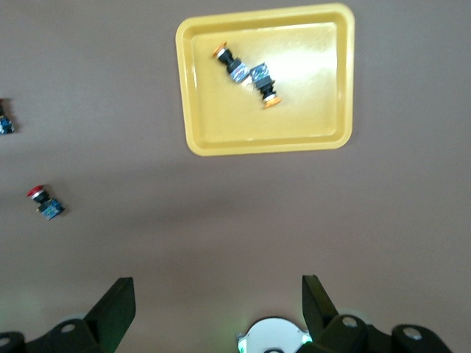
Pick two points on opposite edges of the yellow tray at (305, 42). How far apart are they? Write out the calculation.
True size ≈ 33.1 cm
Opposite edges: (181, 89), (352, 74)
Apparent size = √((352 - 181)² + (89 - 74)²) = 172 px
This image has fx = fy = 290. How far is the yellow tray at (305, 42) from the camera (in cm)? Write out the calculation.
Distance from the camera = focal length · true size / apparent size = 290 · 33.1 / 172 = 55.8 cm
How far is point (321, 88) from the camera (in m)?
0.567
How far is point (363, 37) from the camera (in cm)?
53.7
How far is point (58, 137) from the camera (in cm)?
63.5
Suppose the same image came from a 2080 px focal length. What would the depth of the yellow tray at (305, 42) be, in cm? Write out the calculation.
Distance from the camera = focal length · true size / apparent size = 2080 · 33.1 / 172 = 400.3 cm
